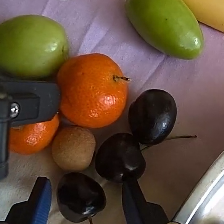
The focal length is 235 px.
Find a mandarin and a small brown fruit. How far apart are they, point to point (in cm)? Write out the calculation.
Mandarin: pixel (34, 137), depth ≈ 11.9 cm
Small brown fruit: pixel (73, 147), depth ≈ 12.3 cm
Offset across the image ≈ 2.1 cm
Depth offset = 12.3 − 11.9 = 0.4 cm
Distance = √(offset across the image² + depth offset²) = √(2.1² + 0.4²) = 2.1 cm
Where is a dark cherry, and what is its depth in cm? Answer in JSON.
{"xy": [81, 202], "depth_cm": 11.5}
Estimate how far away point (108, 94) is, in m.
0.116
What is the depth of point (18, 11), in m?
0.153
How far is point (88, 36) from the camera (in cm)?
14.8
